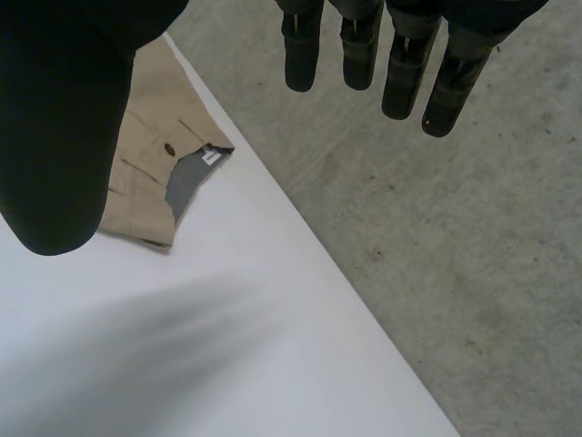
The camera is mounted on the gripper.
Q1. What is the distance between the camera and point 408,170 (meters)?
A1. 0.609

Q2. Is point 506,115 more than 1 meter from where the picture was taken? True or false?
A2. false

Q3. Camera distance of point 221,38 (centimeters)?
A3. 78.9

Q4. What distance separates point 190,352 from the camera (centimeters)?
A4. 30.4

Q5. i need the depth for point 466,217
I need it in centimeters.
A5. 57.0

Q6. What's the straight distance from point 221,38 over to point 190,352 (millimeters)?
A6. 705

